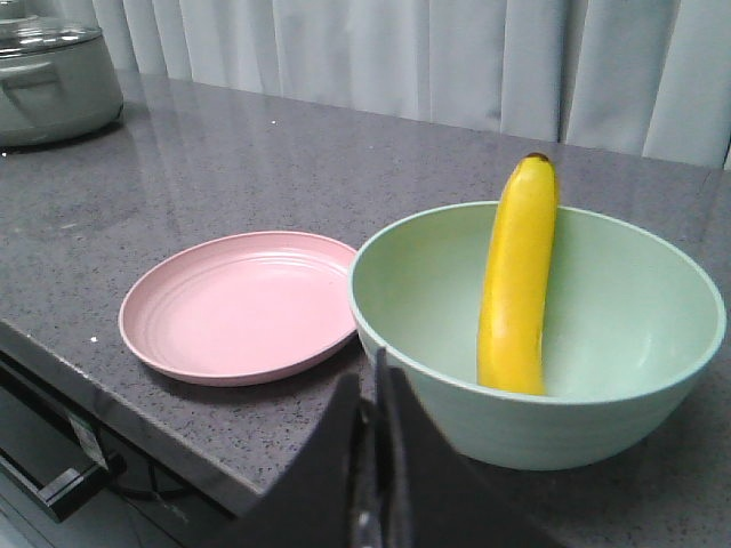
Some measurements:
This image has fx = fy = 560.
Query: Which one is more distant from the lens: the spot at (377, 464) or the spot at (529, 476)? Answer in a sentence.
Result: Between the spot at (529, 476) and the spot at (377, 464), the one that lies farther from the camera is the spot at (529, 476).
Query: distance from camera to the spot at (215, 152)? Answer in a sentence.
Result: The spot at (215, 152) sits 0.809m from the camera.
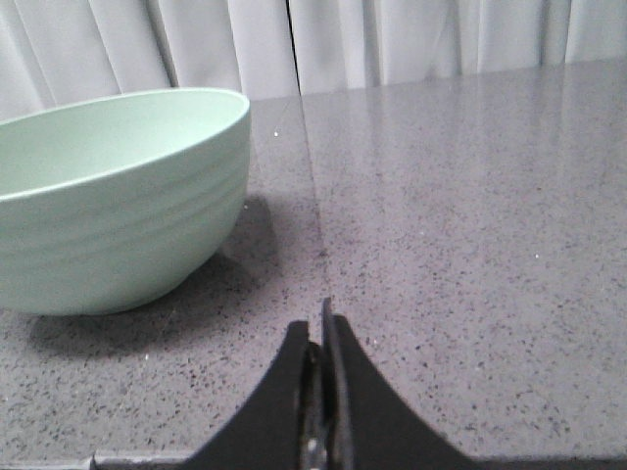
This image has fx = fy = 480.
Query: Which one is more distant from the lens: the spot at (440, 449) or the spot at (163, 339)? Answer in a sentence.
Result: Between the spot at (163, 339) and the spot at (440, 449), the one that lies farther from the camera is the spot at (163, 339).
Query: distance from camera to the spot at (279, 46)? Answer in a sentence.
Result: The spot at (279, 46) sits 0.724m from the camera.
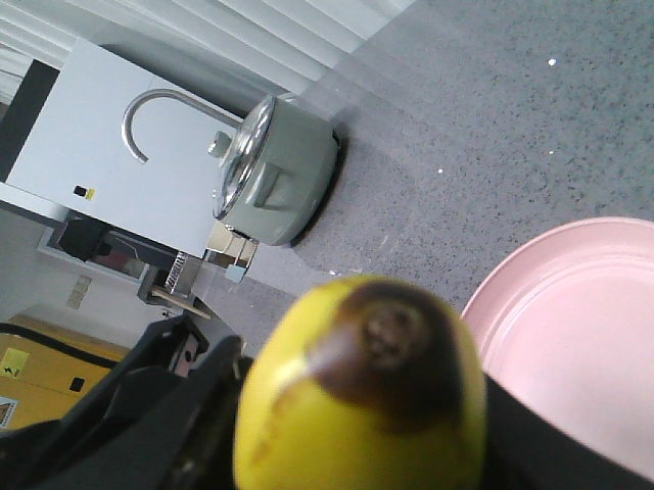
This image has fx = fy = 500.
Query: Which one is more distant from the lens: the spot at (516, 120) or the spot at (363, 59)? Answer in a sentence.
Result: Between the spot at (363, 59) and the spot at (516, 120), the one that lies farther from the camera is the spot at (363, 59).
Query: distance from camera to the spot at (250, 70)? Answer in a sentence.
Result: The spot at (250, 70) sits 1.396m from the camera.
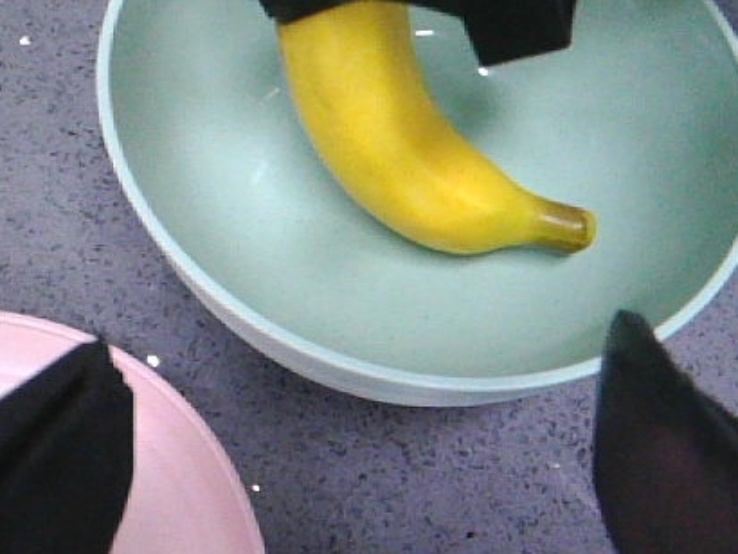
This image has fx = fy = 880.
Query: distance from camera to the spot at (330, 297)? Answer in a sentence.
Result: The spot at (330, 297) sits 0.302m from the camera.
